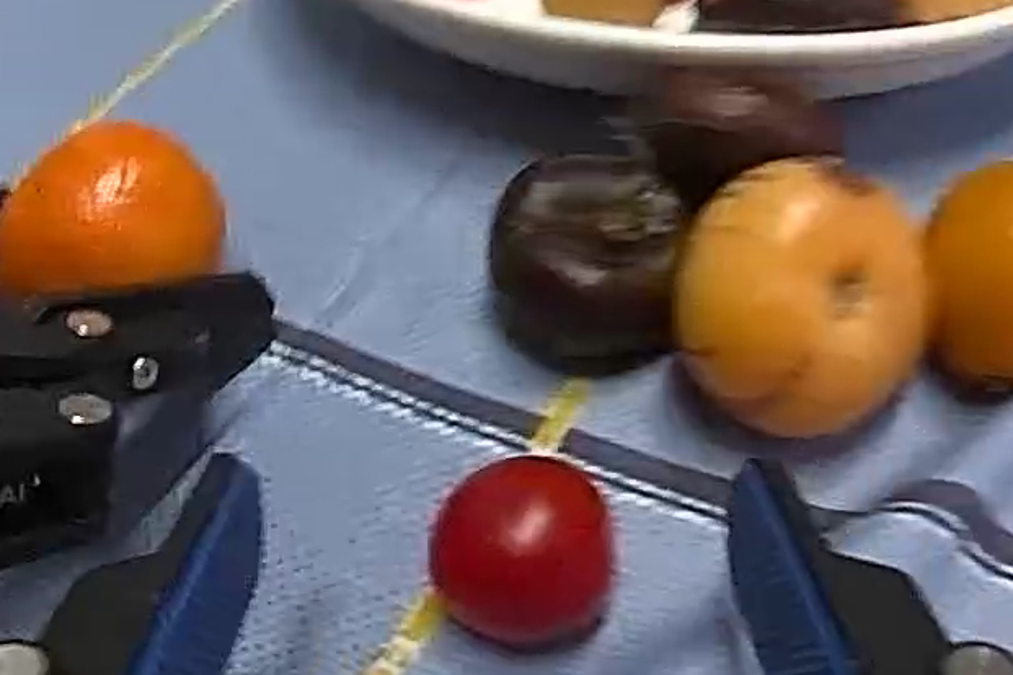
Q: With pixel rows counted downward from the top edge, which has the larger row number, the smooth orange fruit @ (119, 202) or the small glossy red tomato @ (519, 563)?
A: The small glossy red tomato.
Q: Suppose the arm on whichever side of the frame is closer handles the smooth orange fruit @ (119, 202). Is that the right-side arm?
A: No.
Q: If a cursor moved straight across the picture from left to right, would it pass the smooth orange fruit @ (119, 202) before the small glossy red tomato @ (519, 563)?
A: Yes.
